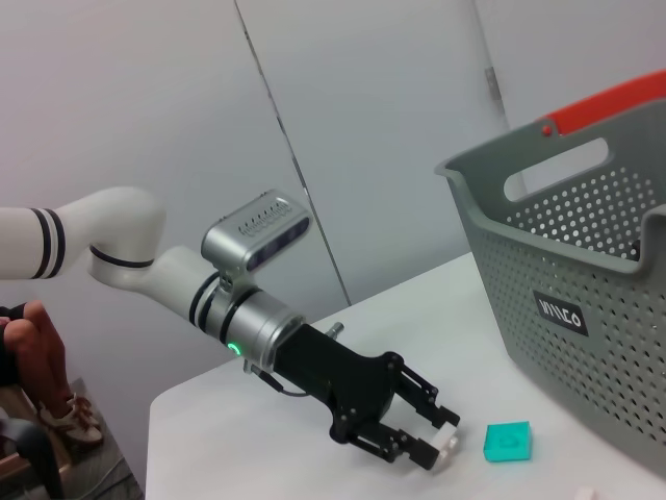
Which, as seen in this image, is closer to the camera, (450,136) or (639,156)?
(639,156)

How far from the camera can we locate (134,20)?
80.9 cm

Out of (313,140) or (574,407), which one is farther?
(313,140)

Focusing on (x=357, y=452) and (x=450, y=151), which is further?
(x=450, y=151)

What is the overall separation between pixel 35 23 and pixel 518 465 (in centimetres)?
74.8

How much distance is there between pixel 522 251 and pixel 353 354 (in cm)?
16.2

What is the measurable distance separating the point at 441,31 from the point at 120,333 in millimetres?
625

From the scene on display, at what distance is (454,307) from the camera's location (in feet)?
2.493

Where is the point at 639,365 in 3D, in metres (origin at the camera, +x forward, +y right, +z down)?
(0.367, 0.173, 0.065)

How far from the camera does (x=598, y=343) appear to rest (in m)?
0.401

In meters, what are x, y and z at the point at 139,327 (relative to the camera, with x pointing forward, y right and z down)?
(0.926, -0.292, 0.109)

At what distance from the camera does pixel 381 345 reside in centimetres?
73.5

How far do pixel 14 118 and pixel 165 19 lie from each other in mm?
234

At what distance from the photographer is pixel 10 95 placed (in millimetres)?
812

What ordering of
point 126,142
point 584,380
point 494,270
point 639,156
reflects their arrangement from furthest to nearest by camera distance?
point 126,142
point 639,156
point 494,270
point 584,380

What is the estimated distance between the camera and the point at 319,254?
0.939 metres

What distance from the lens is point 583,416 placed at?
472 mm

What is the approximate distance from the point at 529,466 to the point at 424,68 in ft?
1.928

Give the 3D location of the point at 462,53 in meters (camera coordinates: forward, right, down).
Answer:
(0.882, 0.171, -0.277)

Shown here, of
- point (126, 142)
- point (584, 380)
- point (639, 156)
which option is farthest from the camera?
point (126, 142)

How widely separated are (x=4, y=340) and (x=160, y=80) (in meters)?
1.618

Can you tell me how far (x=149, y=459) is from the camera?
691 millimetres

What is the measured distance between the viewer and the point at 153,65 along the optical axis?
32.59 inches
